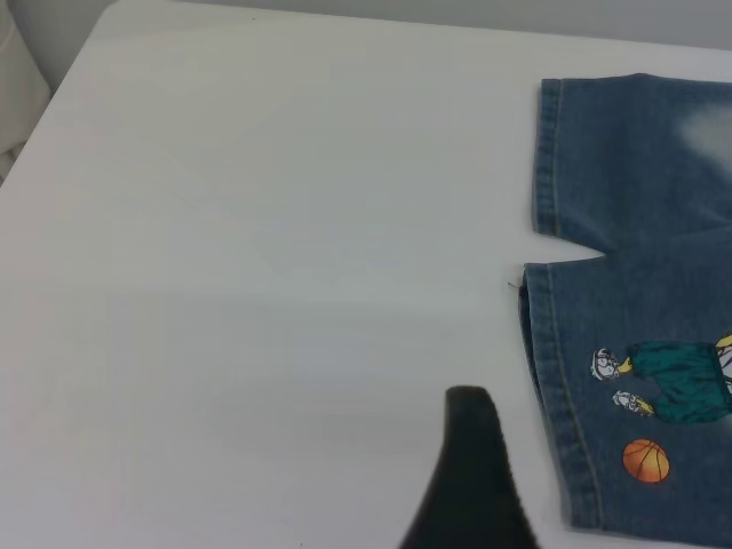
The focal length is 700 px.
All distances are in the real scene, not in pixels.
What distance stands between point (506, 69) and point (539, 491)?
413 mm

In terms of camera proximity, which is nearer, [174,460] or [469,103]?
[174,460]

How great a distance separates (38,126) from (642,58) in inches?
22.21

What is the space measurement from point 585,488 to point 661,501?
0.044 m

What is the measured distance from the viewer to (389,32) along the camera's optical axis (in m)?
0.707

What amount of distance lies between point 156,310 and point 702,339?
38.8cm

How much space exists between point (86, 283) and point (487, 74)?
1.336ft

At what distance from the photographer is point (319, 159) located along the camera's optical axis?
1.968 ft

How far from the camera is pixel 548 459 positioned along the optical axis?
450 millimetres

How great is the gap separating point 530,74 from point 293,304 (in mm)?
340

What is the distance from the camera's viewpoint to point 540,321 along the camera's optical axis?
50.3cm

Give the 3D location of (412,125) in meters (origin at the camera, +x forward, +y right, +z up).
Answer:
(0.629, 0.035, 0.142)

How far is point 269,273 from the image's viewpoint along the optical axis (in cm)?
52.6

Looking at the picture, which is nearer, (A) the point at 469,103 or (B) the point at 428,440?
(B) the point at 428,440

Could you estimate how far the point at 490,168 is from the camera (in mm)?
599

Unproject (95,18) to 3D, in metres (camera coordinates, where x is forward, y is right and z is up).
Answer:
(0.765, -0.300, 0.286)

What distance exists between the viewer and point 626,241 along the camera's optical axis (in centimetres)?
54.6

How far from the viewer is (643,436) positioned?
1.475 feet

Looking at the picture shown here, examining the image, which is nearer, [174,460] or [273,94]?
[174,460]

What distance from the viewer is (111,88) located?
64.5cm

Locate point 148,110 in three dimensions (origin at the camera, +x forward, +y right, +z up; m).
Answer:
(0.629, -0.201, 0.154)
